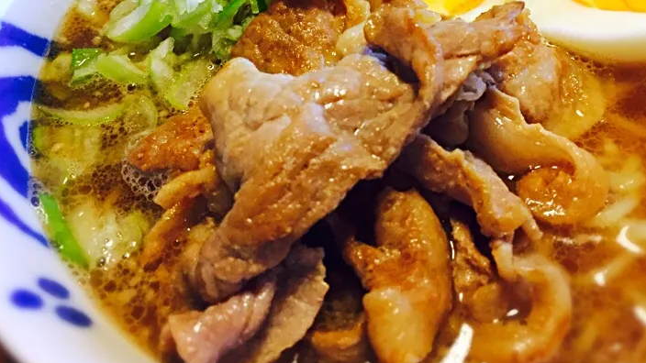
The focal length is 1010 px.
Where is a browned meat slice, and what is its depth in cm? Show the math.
Position in the image: (324, 134)
Opposite edges: (194, 277), (519, 7)
Size in pixels = sqrt((519 - 194)^2 + (277 - 7)^2) = 423 px
Actual size: about 8.8 cm
Distance = focal length * actual size / size in pixels = 1010 * 8.8 / 423 = 21.0 cm
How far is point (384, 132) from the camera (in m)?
0.210
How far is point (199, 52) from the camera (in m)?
0.276
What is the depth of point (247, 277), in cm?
20.4
